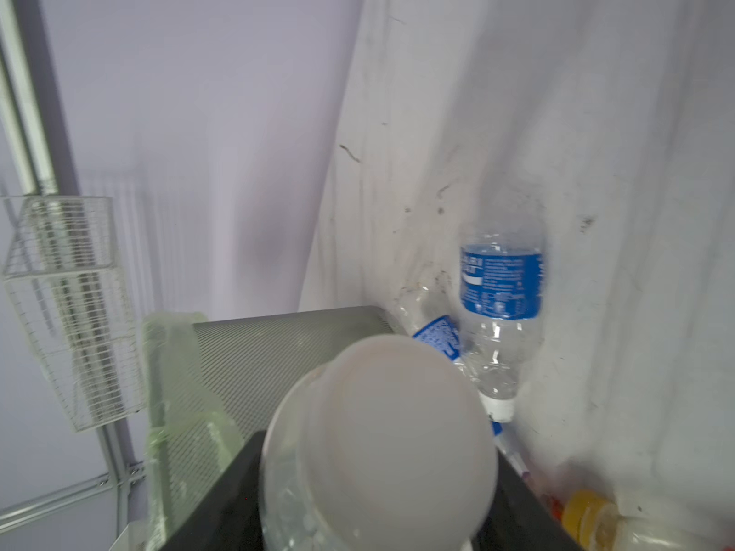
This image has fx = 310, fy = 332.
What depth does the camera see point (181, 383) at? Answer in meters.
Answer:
Around 0.245 meters.
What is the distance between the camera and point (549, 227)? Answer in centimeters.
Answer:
Around 25.6 centimeters.
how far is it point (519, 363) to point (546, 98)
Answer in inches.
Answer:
Around 8.4 inches.
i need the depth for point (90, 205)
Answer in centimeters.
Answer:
Around 42.5 centimeters.
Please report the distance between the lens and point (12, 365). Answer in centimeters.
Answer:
Around 50.4 centimeters.
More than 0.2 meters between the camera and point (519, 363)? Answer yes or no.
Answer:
Yes.
